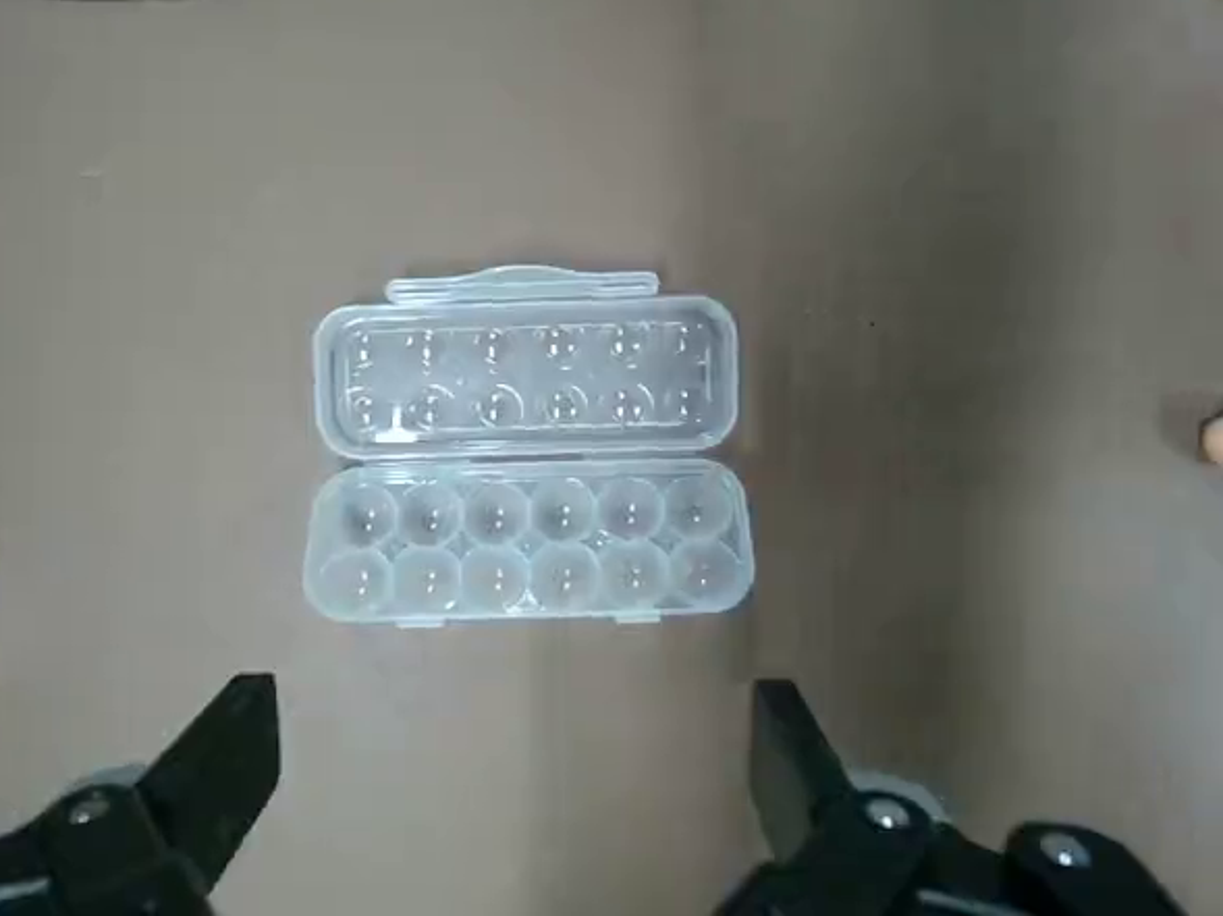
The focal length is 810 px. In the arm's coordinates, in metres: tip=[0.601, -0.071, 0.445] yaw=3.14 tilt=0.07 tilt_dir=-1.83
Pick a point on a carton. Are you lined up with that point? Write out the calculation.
Carton: at (528, 453)
Going straight down, the gripper lands at: (550, 463)
Error right in the image ~ -0.016 m
Error up in the image ~ 0.007 m
Image right, in the arm's axes = (cos(yaw), sin(yaw)) = (cos(3.14), sin(3.14)) = (-1.000, 0.002)
Image up, in the arm's axes = (-sin(yaw), cos(yaw)) = (-0.002, -1.000)
Move = error right * image right + error up * image up = -0.016 * (-1.000, 0.002) + 0.007 * (-0.002, -1.000) = (0.016, -0.007) m
New position = tip + move = (0.601, -0.071) + (0.016, -0.007) = (0.617, -0.078) m
Distance to move = sqrt(0.016**2 + (-0.007)**2) = 0.017 m
Lined up (within 0.02 m)? 0.017 < 0.02, so yes
